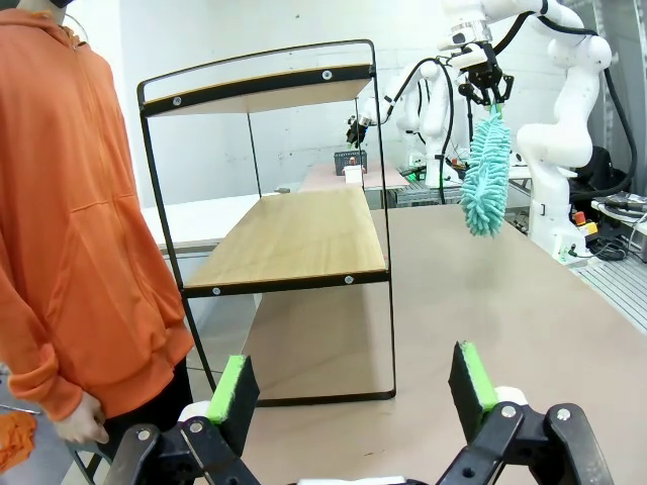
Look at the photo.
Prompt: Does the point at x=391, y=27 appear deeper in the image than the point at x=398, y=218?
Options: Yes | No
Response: Yes

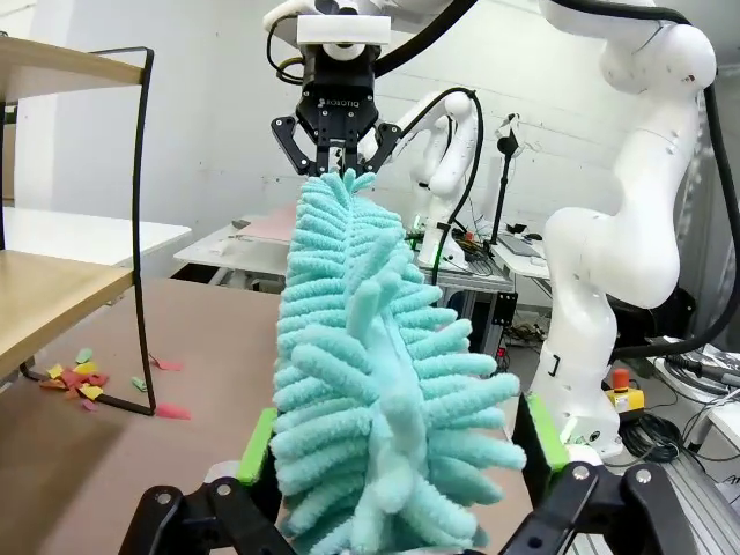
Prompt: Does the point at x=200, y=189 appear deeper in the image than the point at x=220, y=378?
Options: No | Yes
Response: Yes

